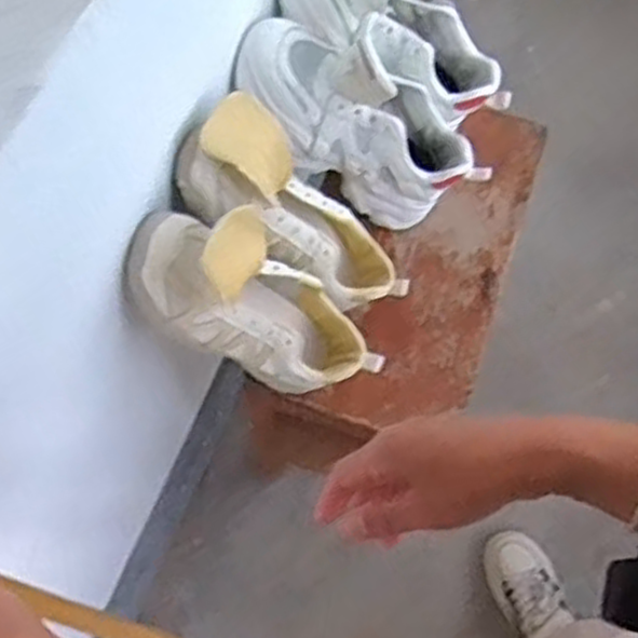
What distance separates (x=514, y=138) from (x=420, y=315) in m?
0.24

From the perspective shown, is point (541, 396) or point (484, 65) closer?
point (484, 65)

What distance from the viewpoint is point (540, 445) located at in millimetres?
373

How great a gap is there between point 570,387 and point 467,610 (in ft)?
1.38

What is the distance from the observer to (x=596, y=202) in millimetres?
1470

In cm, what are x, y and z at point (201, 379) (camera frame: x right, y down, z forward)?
(-14.3, 7.3, 100.6)

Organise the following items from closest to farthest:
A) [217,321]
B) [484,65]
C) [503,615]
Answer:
1. [217,321]
2. [484,65]
3. [503,615]

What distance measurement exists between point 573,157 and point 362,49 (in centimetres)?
89.7

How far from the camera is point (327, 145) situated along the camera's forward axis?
2.446ft

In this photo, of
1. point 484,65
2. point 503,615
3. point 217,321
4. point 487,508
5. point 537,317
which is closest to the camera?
point 487,508

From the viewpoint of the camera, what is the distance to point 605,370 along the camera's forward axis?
137.2cm

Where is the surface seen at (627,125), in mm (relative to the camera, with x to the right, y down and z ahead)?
(546, -342, 1443)

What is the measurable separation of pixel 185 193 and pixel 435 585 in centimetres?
77.8

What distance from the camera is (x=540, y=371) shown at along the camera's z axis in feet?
4.58

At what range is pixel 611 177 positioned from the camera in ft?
4.79

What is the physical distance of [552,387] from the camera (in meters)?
1.39

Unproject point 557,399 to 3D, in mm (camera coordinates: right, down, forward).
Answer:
(406, 138, 1399)

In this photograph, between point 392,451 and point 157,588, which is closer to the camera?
point 392,451

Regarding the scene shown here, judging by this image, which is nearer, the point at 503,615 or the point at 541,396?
the point at 503,615

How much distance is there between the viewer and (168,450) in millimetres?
998

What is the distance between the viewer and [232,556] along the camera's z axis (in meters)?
1.25

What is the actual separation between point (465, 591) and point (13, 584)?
2.715ft

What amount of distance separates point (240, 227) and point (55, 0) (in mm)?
212
